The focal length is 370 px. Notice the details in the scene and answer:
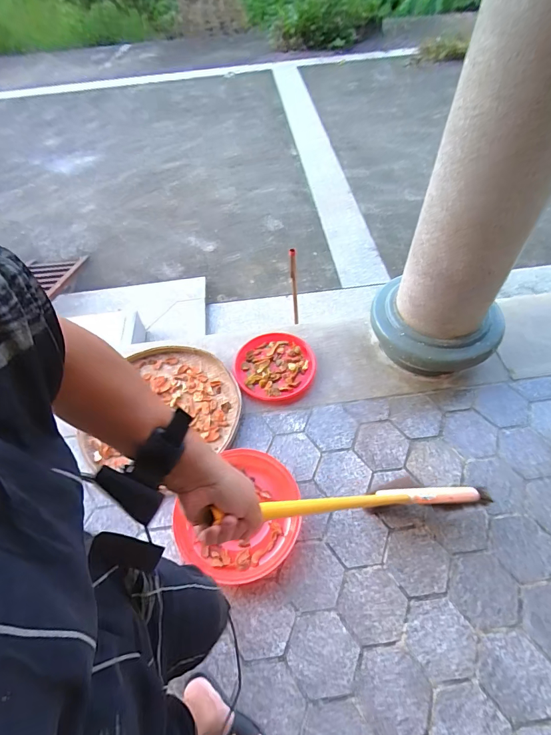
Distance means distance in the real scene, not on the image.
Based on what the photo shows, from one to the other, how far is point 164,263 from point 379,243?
1528 mm

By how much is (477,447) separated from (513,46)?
1.068 meters

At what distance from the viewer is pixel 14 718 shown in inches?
6.19

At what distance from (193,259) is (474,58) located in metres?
2.126

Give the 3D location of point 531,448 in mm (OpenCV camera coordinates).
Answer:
(873, 276, 1274)

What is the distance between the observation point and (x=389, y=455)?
4.210ft

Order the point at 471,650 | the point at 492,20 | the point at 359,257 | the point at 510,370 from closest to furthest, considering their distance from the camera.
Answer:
the point at 492,20, the point at 471,650, the point at 510,370, the point at 359,257

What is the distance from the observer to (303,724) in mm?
900

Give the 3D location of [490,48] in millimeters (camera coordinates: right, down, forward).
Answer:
(423, -628, 737)

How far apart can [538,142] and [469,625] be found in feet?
3.890

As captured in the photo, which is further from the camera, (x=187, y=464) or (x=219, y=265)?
(x=219, y=265)

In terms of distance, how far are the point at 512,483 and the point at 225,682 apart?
1.024 m

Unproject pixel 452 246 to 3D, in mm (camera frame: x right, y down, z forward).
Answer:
(496, -338, 1044)

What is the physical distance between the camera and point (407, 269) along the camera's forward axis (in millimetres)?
1269

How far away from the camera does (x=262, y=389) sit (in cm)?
146.0

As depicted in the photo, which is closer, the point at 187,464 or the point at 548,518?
the point at 187,464

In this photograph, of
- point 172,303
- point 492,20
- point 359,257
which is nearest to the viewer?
point 492,20

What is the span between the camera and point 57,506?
9.10 inches

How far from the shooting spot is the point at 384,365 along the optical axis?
1516mm

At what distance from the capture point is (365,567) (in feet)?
3.569

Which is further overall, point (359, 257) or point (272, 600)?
point (359, 257)

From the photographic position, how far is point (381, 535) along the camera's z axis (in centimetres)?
113.2

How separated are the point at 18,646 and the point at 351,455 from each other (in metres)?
1.196
